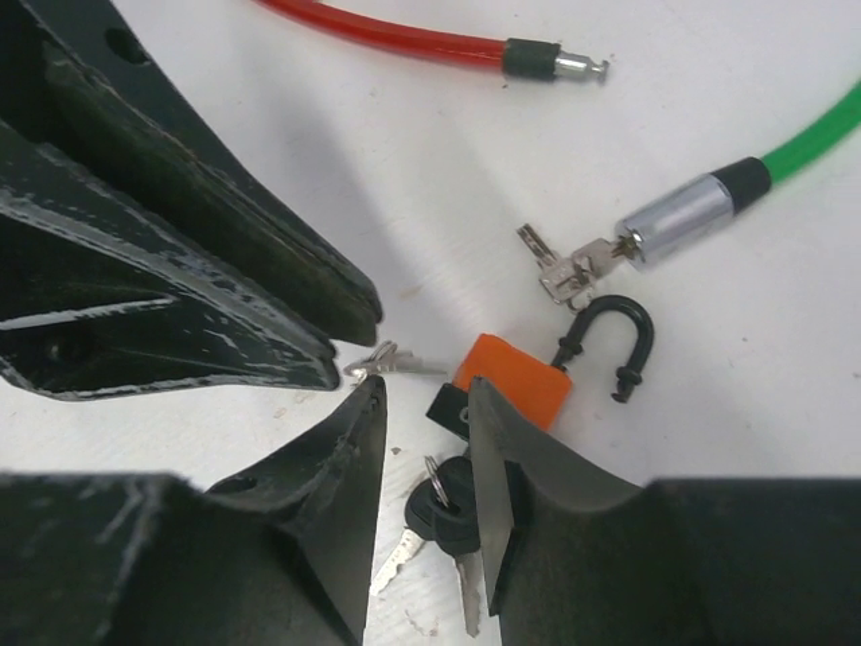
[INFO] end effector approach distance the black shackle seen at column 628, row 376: 3 cm
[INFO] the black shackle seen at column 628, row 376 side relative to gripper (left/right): right
